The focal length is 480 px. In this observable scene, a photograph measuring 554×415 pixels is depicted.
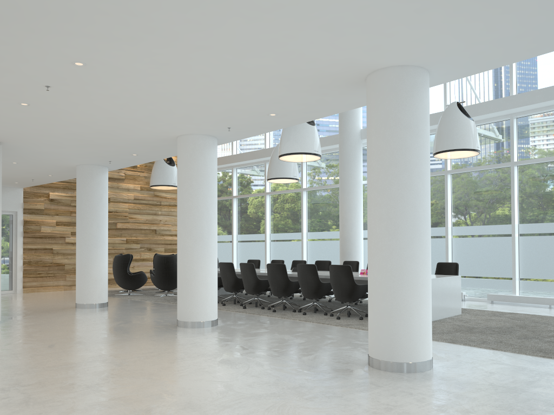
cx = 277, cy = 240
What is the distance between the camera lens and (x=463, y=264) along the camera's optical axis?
11.8 meters

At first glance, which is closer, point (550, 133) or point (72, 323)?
point (72, 323)

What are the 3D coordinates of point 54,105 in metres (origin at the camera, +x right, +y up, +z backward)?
(-2.85, 1.73, -6.15)

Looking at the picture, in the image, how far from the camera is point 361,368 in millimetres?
4967

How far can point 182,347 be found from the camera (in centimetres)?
609

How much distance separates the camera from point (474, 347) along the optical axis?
6009 mm

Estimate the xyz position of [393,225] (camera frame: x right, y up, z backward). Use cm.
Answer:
(118, 15, -485)

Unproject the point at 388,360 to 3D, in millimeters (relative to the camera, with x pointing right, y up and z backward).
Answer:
(1130, -1215, -4853)

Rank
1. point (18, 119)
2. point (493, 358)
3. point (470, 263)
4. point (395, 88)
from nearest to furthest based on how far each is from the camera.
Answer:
point (395, 88) → point (493, 358) → point (18, 119) → point (470, 263)

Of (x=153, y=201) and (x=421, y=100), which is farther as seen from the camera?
(x=153, y=201)

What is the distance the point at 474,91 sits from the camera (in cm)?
1162

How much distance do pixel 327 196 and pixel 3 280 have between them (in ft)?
32.2

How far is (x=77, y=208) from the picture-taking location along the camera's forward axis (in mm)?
10400

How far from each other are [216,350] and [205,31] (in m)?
3.62

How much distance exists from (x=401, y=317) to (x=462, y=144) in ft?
17.7

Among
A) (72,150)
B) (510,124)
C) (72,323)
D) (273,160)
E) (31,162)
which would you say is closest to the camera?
(72,323)

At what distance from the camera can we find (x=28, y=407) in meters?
3.78

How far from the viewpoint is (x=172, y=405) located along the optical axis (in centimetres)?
383

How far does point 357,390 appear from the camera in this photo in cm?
420

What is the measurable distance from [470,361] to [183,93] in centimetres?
449

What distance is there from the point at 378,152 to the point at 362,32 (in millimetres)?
1260

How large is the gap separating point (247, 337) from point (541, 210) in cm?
751

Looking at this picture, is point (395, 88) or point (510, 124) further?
point (510, 124)
